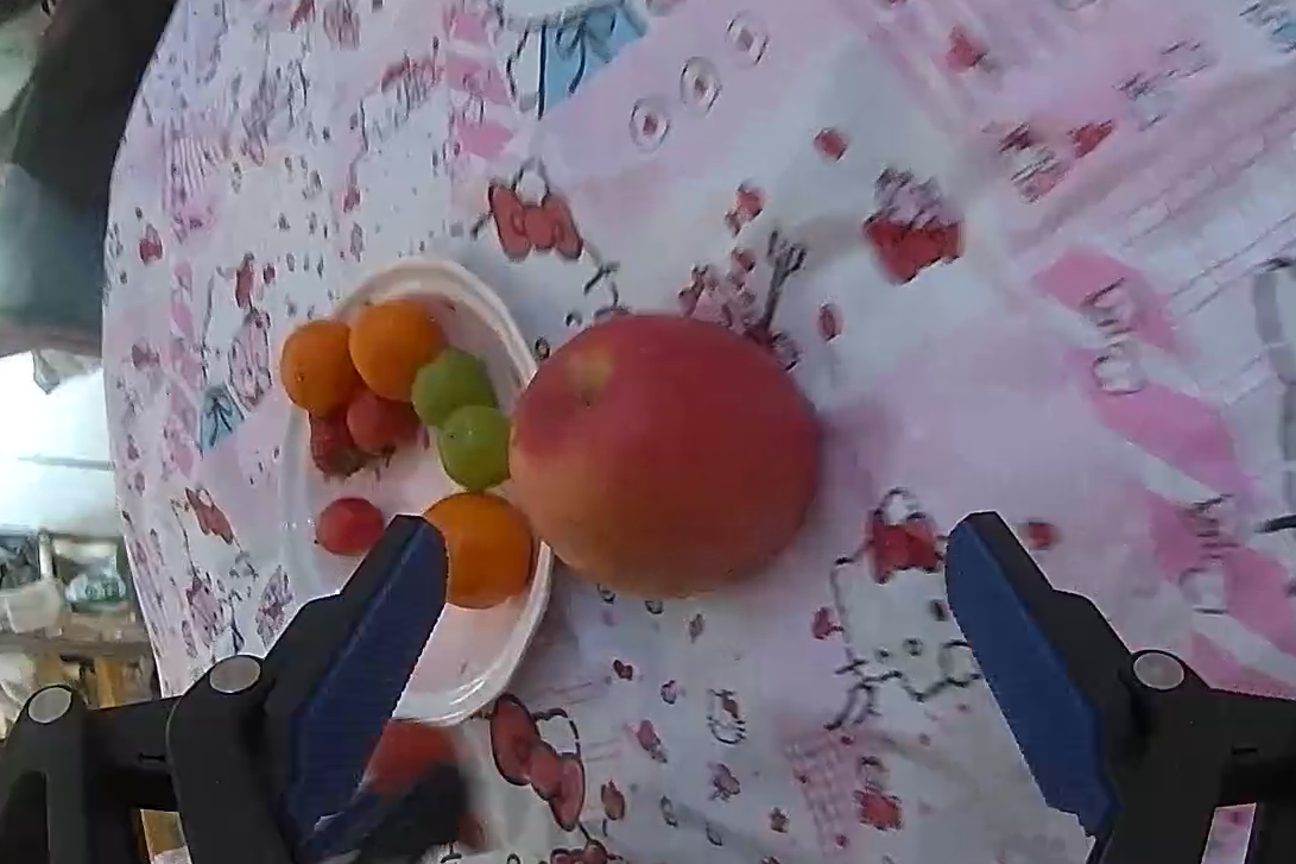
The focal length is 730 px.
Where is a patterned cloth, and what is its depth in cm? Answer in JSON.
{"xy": [1082, 14], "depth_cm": 15.8}
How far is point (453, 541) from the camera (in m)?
0.24
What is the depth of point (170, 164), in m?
0.48
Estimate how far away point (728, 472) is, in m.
0.17
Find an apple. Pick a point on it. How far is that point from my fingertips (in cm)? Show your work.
Where the fingertips would meet: at (700, 529), depth ≈ 12.9 cm
Apple: at (663, 454), depth ≈ 16.6 cm
Ahead = object depth − fingertip depth = 16.6 − 12.9 = 3.7 cm
Right of the fingertips ≈ -0.8 cm
Down from the fingertips ≈ -0.7 cm
Total distance = √(ahead² + right² + down²) = √(3.7² + (-0.8)² + (-0.7)²) = 3.8 cm
